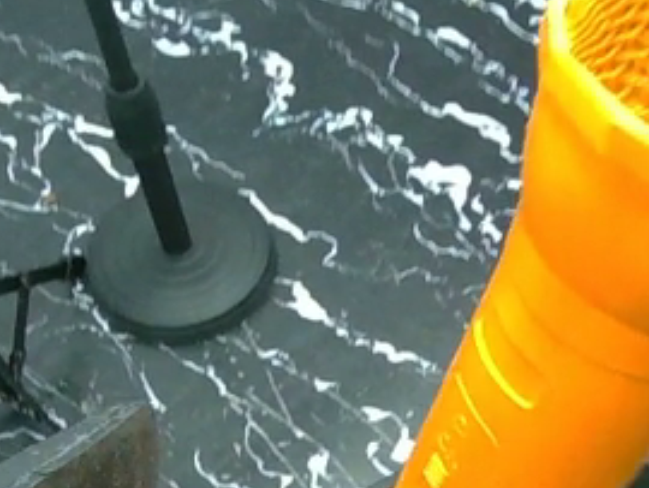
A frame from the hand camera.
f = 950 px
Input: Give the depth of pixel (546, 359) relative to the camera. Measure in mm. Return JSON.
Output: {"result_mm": 122}
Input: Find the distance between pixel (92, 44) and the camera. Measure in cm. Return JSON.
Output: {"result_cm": 68.5}
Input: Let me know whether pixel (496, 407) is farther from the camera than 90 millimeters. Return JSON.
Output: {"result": true}
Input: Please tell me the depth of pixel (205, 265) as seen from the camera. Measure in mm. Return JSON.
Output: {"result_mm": 550}
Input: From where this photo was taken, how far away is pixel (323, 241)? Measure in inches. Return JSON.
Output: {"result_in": 22.7}
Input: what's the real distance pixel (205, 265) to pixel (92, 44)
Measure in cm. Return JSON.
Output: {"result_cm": 22.1}
